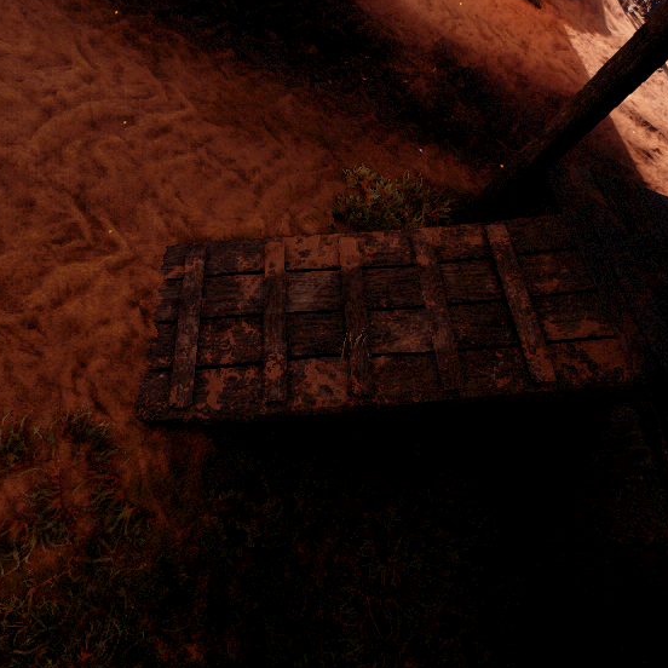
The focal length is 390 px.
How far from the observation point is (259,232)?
2.64 metres

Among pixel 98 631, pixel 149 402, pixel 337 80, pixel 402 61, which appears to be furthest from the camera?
pixel 402 61

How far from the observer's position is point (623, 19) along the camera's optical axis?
9.63 meters

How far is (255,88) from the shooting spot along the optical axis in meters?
3.30

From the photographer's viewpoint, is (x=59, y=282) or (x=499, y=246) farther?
(x=499, y=246)

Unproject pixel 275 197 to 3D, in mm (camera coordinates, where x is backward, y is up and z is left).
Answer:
(-2835, 1014, 439)

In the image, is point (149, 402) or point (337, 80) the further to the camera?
point (337, 80)

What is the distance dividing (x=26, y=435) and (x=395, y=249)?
2057 millimetres

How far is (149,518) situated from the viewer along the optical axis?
172cm

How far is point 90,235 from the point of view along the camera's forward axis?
85.0 inches

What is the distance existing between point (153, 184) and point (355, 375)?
184cm

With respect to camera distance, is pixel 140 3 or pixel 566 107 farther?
pixel 140 3

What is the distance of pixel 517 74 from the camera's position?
18.6 feet

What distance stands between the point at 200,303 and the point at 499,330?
1.62m

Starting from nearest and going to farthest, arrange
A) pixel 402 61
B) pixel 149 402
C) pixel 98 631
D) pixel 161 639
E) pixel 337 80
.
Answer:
pixel 98 631
pixel 161 639
pixel 149 402
pixel 337 80
pixel 402 61

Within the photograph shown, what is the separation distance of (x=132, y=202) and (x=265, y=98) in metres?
1.66

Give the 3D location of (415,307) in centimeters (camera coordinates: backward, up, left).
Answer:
(-213, 15, -44)

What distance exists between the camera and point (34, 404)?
176 cm

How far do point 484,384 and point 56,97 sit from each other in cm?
319

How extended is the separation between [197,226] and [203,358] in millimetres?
965

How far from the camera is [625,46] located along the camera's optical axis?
6.23ft

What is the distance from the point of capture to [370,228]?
290cm

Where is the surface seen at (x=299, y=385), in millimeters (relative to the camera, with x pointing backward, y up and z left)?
(-1947, -255, 176)
